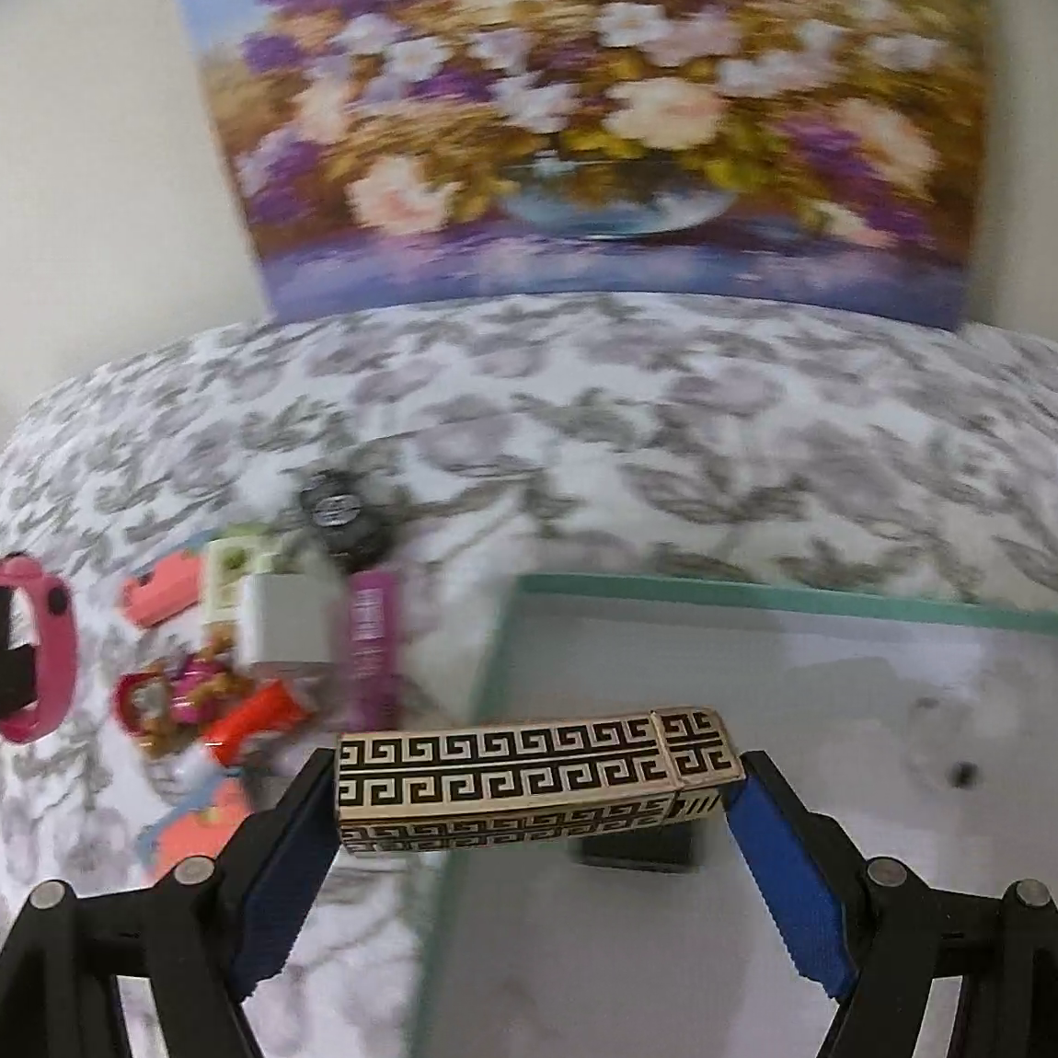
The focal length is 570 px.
Quick check: the gold-patterned bar wider than 0.04 m? (yes/no)
No.

The gold-patterned bar — depth?
0.098 m.

